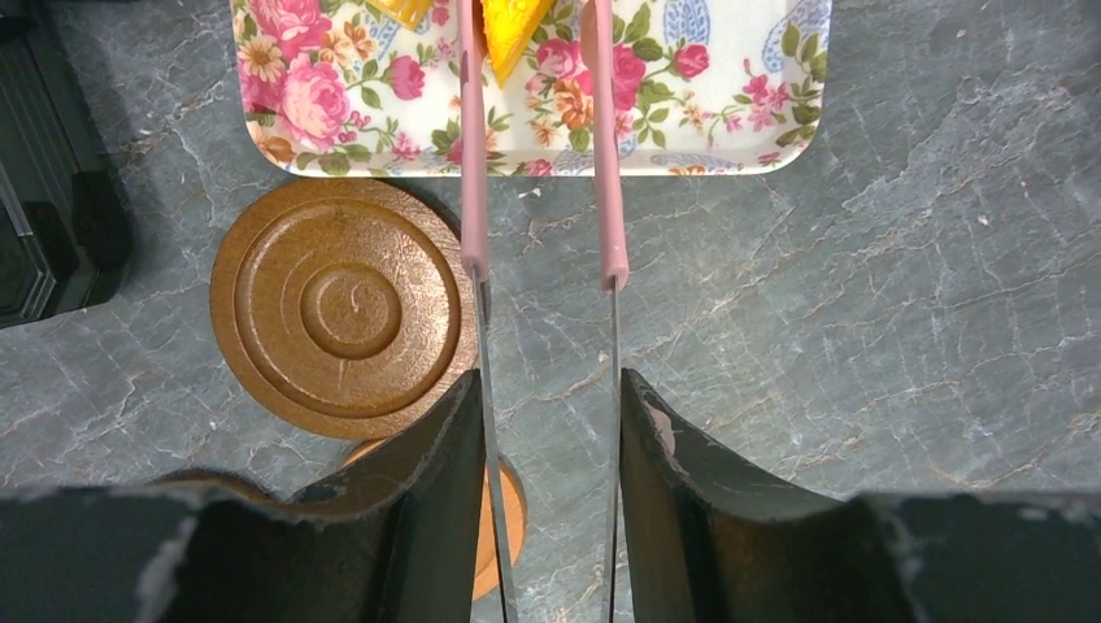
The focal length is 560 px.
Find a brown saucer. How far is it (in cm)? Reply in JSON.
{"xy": [342, 312], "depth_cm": 22.9}
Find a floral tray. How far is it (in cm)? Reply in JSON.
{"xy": [349, 78], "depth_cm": 21.4}
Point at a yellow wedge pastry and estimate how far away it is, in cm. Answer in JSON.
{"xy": [517, 29], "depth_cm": 17.7}
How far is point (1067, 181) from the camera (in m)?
0.229
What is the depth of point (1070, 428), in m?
0.252
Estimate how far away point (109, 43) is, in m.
0.213
